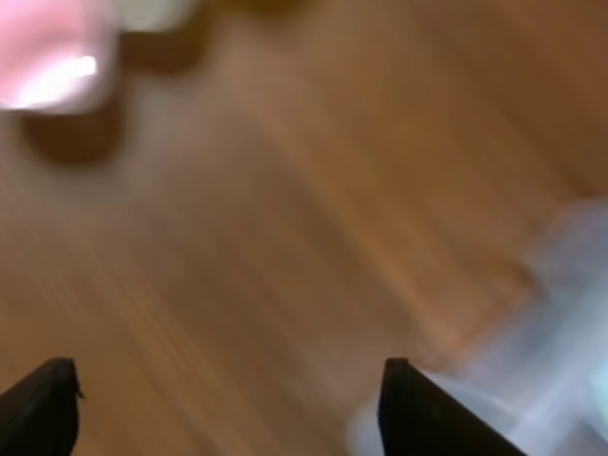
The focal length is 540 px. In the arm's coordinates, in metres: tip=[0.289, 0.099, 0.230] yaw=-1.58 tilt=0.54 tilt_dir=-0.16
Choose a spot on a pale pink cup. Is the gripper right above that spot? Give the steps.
Pale pink cup: at (17, 19)
Spot straight below the gripper: (194, 276)
Offset right in the image ≈ -0.102 m
Offset up in the image ≈ 0.144 m
Image right, in the arm's axes = (cos(yaw), sin(yaw)) = (cos(-1.58), sin(-1.58)) = (-0.009, -1.000)
Image up, in the arm's axes = (-sin(yaw), cos(yaw)) = (1.000, -0.009)
Move = offset right × image right + offset up × image up = -0.102 × (-0.009, -1.000) + 0.144 × (1.000, -0.009) = (0.145, 0.101) m
New position = tip + move = (0.289, 0.099) + (0.145, 0.101) = (0.434, 0.200) m
Distance to move = √(0.145² + 0.101²) = 0.177 m
Lined up (within 0.02 m)? 0.177 ≥ 0.02, so no
